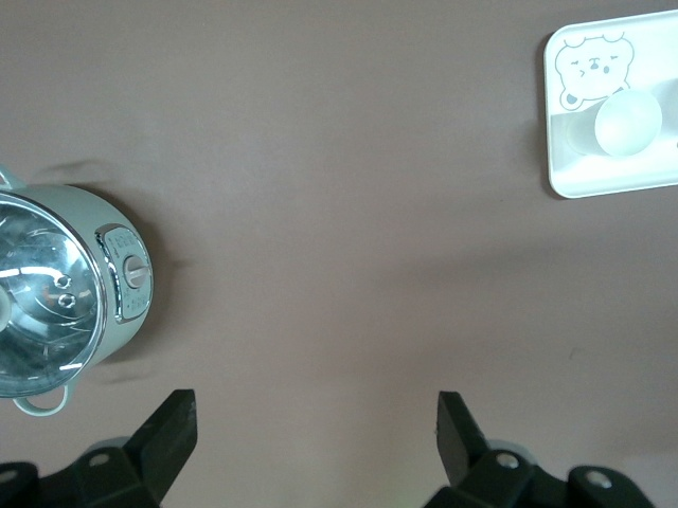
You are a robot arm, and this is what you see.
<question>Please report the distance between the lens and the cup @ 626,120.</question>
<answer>19 inches</answer>
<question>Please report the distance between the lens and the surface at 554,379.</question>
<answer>24 inches</answer>
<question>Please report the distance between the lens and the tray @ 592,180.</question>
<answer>22 inches</answer>
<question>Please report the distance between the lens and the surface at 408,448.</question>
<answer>25 inches</answer>
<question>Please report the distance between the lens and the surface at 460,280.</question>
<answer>23 inches</answer>
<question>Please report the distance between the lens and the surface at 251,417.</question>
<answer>25 inches</answer>
